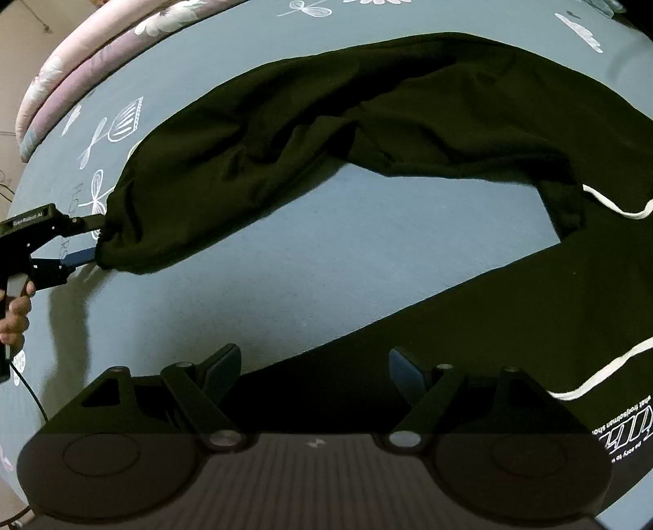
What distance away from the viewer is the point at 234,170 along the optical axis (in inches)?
9.53

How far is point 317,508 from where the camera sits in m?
0.038

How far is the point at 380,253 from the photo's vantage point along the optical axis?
0.709ft

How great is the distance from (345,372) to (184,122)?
0.867 ft

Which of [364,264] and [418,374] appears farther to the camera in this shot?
[364,264]

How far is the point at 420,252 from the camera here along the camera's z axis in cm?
20.9

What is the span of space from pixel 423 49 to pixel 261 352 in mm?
313

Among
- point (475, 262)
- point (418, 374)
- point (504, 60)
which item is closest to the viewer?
point (418, 374)

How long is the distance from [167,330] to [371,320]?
0.175m

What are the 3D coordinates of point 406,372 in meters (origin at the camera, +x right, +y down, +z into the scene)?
(0.033, 0.035, 0.107)

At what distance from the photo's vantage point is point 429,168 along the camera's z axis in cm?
22.3

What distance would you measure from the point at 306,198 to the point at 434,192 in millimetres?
104

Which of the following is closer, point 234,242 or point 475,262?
point 475,262

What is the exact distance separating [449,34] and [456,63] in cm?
3.6

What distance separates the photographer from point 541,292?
0.569ft

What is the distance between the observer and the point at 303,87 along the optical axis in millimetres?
220

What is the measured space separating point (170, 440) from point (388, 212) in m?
0.210

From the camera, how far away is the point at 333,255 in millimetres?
224

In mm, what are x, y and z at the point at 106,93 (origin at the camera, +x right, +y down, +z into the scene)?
(-487, -428, 463)

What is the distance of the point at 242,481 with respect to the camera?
0.142ft

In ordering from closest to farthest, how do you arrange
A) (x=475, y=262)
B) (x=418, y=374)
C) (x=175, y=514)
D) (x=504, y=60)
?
(x=175, y=514) < (x=418, y=374) < (x=475, y=262) < (x=504, y=60)

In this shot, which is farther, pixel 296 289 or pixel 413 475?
pixel 296 289

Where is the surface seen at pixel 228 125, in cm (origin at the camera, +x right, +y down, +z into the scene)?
(-8.3, -14.1, 24.2)
